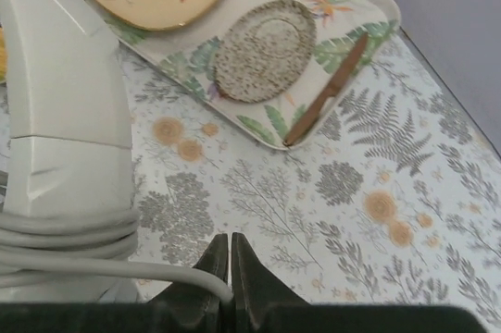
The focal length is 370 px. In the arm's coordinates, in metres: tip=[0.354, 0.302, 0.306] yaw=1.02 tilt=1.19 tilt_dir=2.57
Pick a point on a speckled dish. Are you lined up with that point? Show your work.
Speckled dish: at (263, 55)
Going straight down, the gripper lands at: (221, 288)
Offset right in the picture ≈ 0.055 m
Offset up in the picture ≈ 0.307 m
Picture right, in the arm's axes = (cos(yaw), sin(yaw)) = (cos(1.02), sin(1.02)) = (0.523, 0.852)
Picture up, in the arm's axes = (-sin(yaw), cos(yaw)) = (-0.852, 0.523)
Move = offset right * picture right + offset up * picture up = 0.055 * (0.523, 0.852) + 0.307 * (-0.852, 0.523) = (-0.233, 0.207) m
Goal = tip + move = (0.354, 0.302) + (-0.233, 0.207) = (0.121, 0.509) m
Distance to move = sqrt((-0.233)^2 + 0.207^2) = 0.312 m
Lined up (within 0.02 m)? 0.312 >= 0.02, so no
